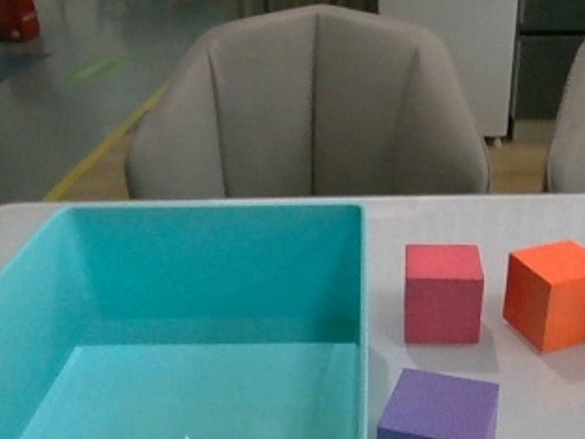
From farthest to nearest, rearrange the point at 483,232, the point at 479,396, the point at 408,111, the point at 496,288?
the point at 408,111, the point at 483,232, the point at 496,288, the point at 479,396

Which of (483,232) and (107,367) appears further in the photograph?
(483,232)

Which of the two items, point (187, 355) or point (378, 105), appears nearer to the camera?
point (187, 355)

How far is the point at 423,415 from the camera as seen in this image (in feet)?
1.295

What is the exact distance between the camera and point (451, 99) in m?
0.972

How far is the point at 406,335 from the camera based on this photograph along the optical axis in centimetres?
56.8

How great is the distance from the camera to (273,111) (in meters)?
1.039

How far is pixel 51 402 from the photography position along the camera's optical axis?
52.8 centimetres

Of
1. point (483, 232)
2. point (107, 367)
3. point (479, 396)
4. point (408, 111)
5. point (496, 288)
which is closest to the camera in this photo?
point (479, 396)

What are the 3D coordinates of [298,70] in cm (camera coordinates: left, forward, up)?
(-1.0, 104.4, 20.0)

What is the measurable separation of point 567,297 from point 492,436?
163 millimetres

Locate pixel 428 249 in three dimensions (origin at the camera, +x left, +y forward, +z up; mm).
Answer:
(-108, 584, -24)

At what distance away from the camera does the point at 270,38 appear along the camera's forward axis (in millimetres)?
1048

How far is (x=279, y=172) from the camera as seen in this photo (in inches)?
41.24

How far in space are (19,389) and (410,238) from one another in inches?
16.09

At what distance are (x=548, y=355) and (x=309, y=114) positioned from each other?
22.87 inches

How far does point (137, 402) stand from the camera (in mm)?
525

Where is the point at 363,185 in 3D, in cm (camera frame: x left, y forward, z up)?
(-9.9, 103.2, 4.5)

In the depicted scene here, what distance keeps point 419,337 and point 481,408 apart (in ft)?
0.561

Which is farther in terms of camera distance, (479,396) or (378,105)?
(378,105)

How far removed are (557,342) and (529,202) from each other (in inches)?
12.13

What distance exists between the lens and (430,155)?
96.4 centimetres

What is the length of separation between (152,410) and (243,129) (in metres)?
0.580
